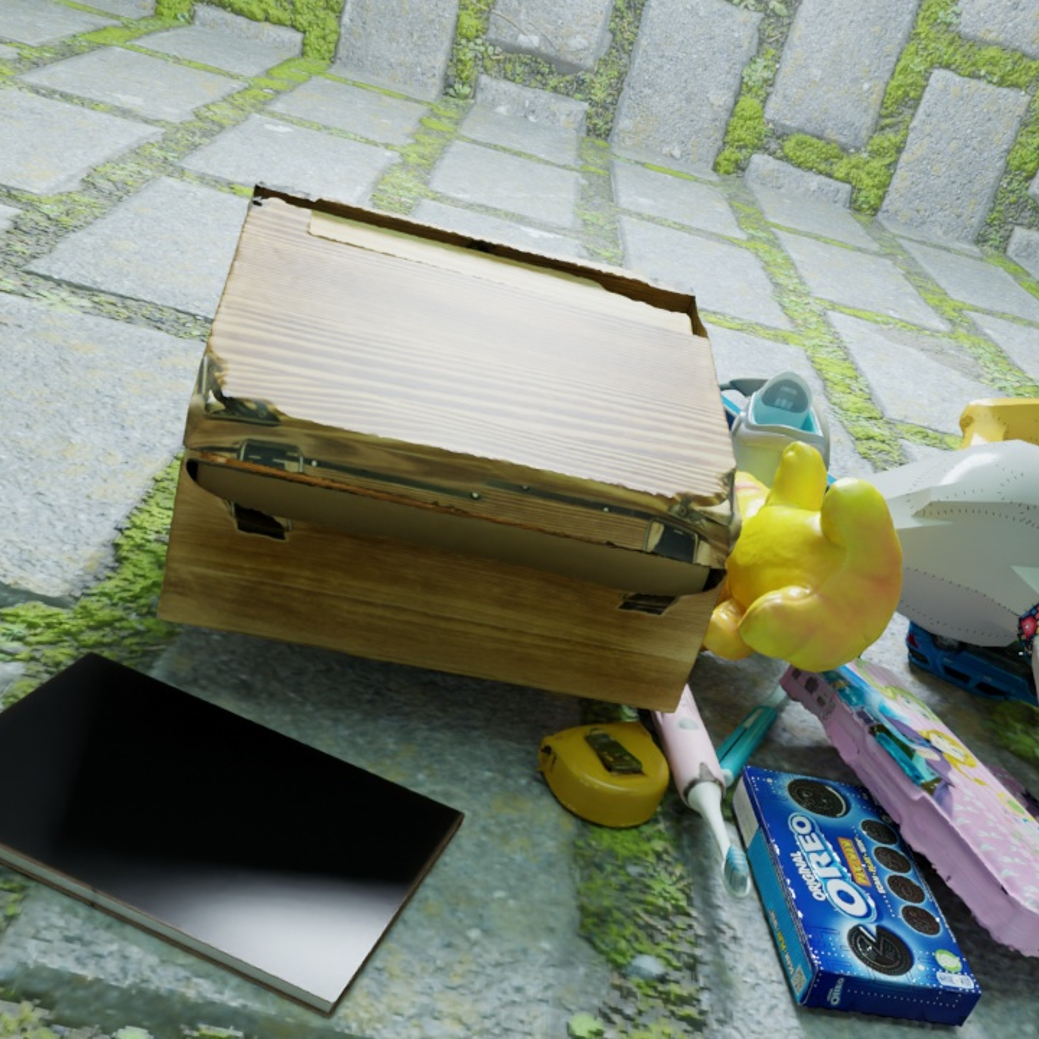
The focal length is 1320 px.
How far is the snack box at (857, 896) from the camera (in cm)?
65.3
